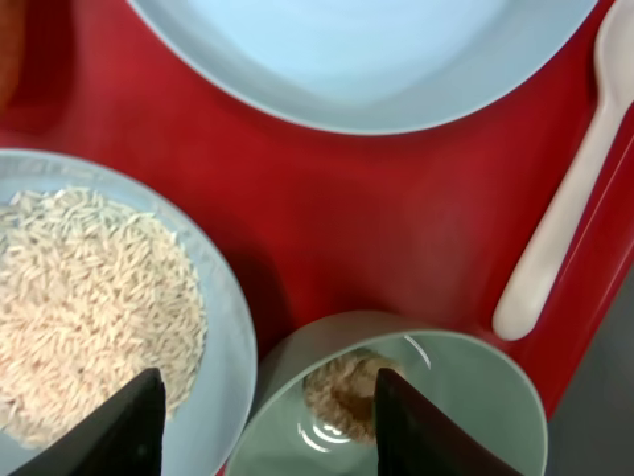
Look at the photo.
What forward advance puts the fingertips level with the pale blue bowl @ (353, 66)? ~9.4 cm
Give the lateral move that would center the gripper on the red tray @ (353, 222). right: 3.2 cm
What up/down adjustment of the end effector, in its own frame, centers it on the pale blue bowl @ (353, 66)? up: 6.0 cm
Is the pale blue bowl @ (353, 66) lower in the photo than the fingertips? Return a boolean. false
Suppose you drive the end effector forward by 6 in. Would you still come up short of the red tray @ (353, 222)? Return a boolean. false
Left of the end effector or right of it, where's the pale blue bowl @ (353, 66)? right
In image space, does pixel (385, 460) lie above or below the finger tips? below
